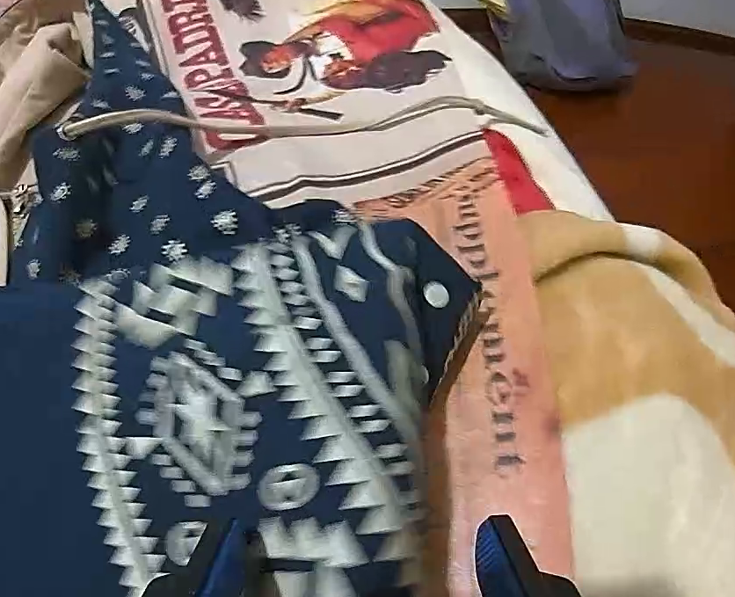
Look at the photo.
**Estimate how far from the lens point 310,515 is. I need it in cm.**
The picture puts point 310,515 at a depth of 12 centimetres.

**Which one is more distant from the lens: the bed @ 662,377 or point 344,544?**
Between the bed @ 662,377 and point 344,544, the one lying at greater depth is the bed @ 662,377.

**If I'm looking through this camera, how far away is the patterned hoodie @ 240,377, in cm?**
Along the camera's viewing axis, the patterned hoodie @ 240,377 is 14 centimetres out.

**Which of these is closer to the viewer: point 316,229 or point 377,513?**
In the depth comparison of point 316,229 and point 377,513, the closer one is point 377,513.

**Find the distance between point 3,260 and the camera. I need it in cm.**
Point 3,260 has a depth from the camera of 22 centimetres.

